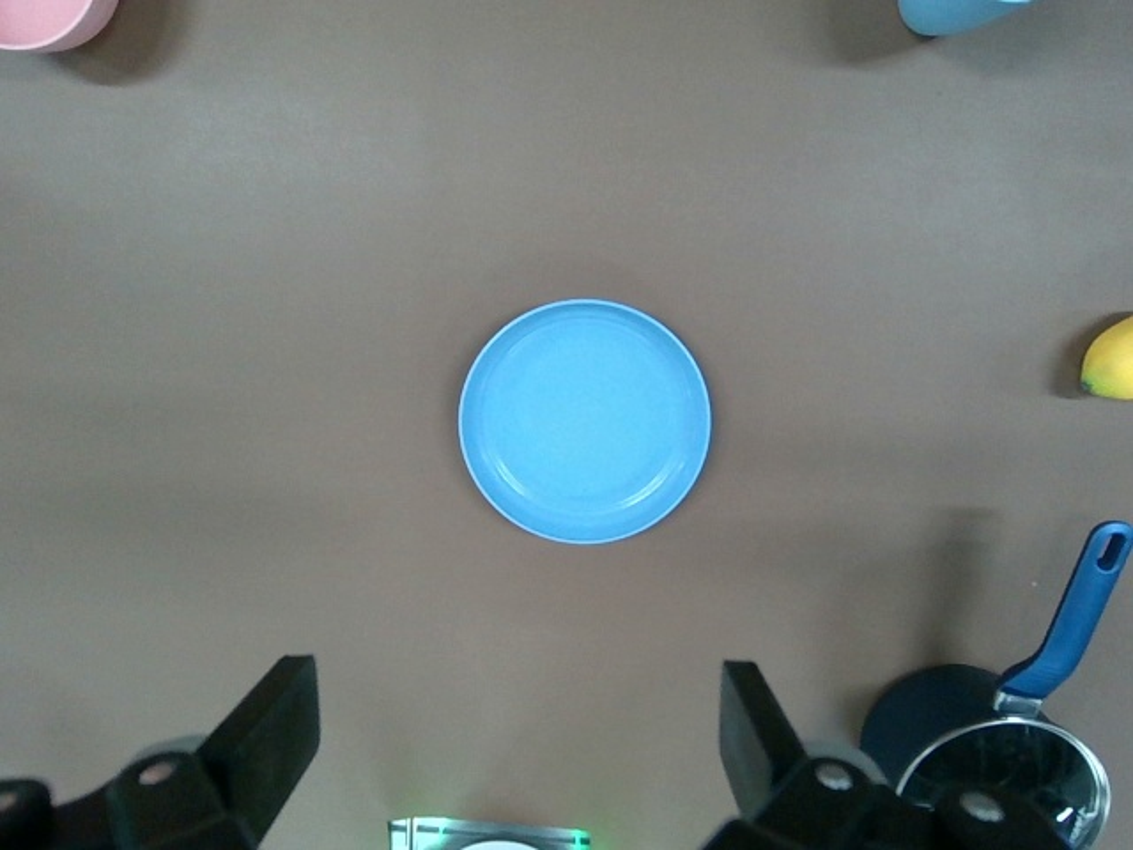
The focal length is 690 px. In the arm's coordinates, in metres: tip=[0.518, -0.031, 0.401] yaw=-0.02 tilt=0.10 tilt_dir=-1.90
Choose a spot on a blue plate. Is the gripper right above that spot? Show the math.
Blue plate: at (585, 402)
Where the gripper would land: (567, 395)
Offset right in the picture ≈ 0.014 m
Offset up in the picture ≈ -0.006 m
Picture right, in the arm's axes = (cos(yaw), sin(yaw)) = (cos(-0.02), sin(-0.02)) = (1.000, -0.020)
Picture up, in the arm's axes = (-sin(yaw), cos(yaw)) = (0.020, 1.000)
Move = offset right × picture right + offset up × picture up = 0.014 × (1.000, -0.020) + (-0.006) × (0.020, 1.000) = (0.014, -0.006) m
Goal = tip + move = (0.518, -0.031) + (0.014, -0.006) = (0.532, -0.037) m
Length of the move = √(0.014² + (-0.006)²) = 0.015 m
Lined up (within 0.02 m)? 0.015 < 0.02, so yes
